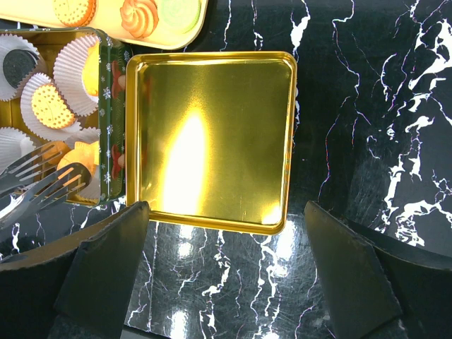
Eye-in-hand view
**Question:** Which side should I shove the beige tray at (x=37, y=12) from, left or right, so it slides out of the frame across the more distant side edge?
**Answer:** Left.

**Question:** With pixel columns counted from the left edge, is the black cookie at (x=19, y=63)'s column minus the centre column positive or negative?
**Answer:** Negative.

